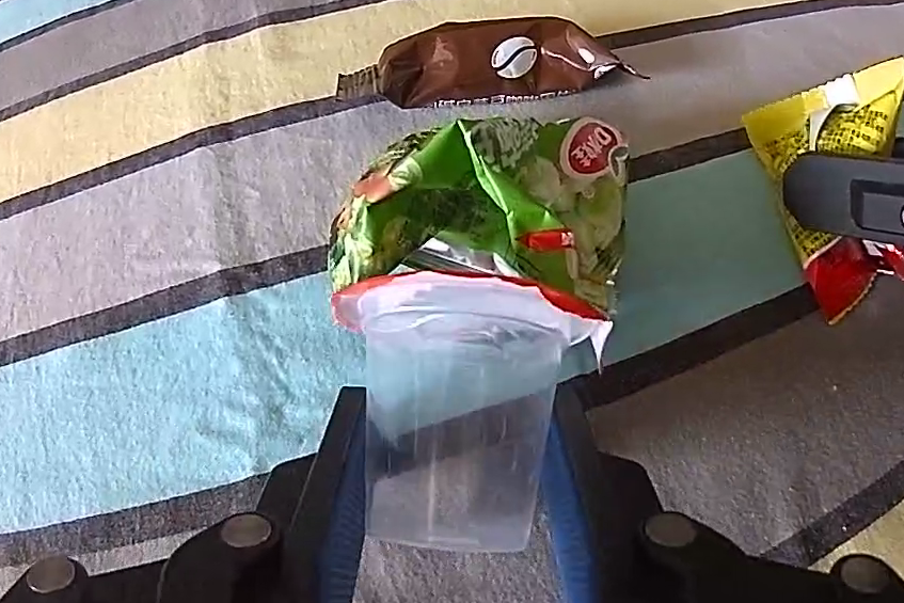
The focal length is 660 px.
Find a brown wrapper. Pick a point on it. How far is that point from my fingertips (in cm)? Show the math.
Where the fingertips would meet: pixel (459, 406), depth ~ 13.1 cm
Brown wrapper: pixel (495, 59), depth ~ 17.5 cm
Forward = object depth - fingertip depth = 17.5 - 13.1 = 4.4 cm
Right of the fingertips ~ 1.0 cm
Down from the fingertips ~ -8.3 cm
Distance = sqrt(forward**2 + right**2 + down**2) = sqrt(4.4**2 + 1.0**2 + (-8.3)**2) = 9.4 cm
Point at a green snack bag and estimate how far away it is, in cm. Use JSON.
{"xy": [507, 194], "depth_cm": 11.2}
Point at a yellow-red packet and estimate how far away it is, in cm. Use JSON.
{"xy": [851, 112], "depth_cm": 14.4}
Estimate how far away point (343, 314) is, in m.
0.11
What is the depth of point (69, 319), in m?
0.14
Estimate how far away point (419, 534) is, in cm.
11.0
